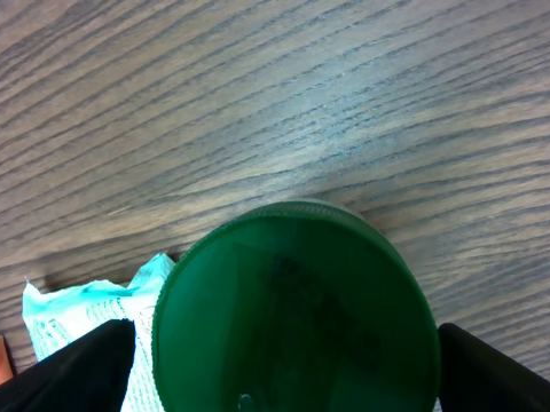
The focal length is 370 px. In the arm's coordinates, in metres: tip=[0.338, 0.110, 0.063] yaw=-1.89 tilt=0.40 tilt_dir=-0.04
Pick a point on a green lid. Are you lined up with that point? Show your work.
Green lid: pixel (293, 299)
Going straight down, the gripper lands at: (283, 340)
Gap right in the image: about 0.004 m
Gap up in the image: about 0.015 m
Image right, in the arm's axes = (cos(yaw), sin(yaw)) = (cos(-1.89), sin(-1.89)) = (-0.314, -0.949)
Image up, in the arm's axes = (-sin(yaw), cos(yaw)) = (0.949, -0.314)
Move = gap right * image right + gap up * image up = 0.004 * (-0.314, -0.949) + 0.015 * (0.949, -0.314) = (0.013, -0.009) m
New position = tip + move = (0.338, 0.110) + (0.013, -0.009) = (0.351, 0.101) m
Length of the move = sqrt(0.013^2 + (-0.009)^2) = 0.016 m
Lined up (within 0.02 m)? 0.016 < 0.02, so yes
